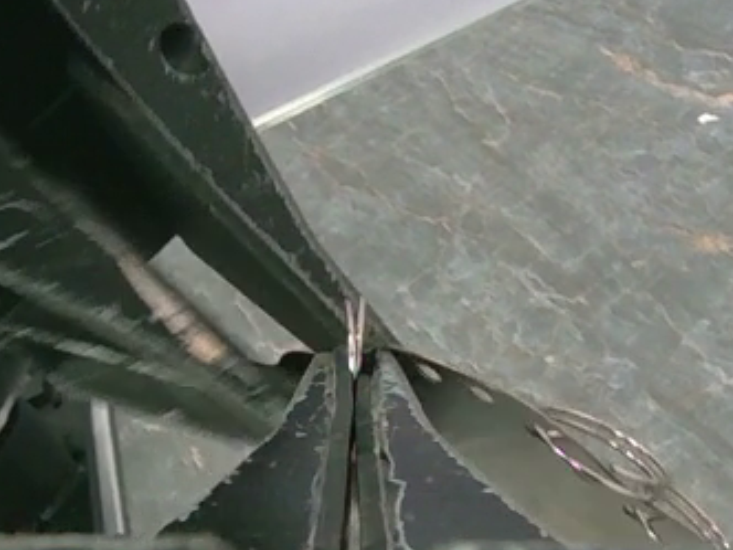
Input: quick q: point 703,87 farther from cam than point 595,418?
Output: Yes.
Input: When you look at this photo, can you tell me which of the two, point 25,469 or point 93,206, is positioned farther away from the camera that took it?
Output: It's point 25,469.
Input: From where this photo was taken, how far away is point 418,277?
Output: Estimated at 21.2 inches.
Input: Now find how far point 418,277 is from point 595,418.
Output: Estimated: 5.5 inches.
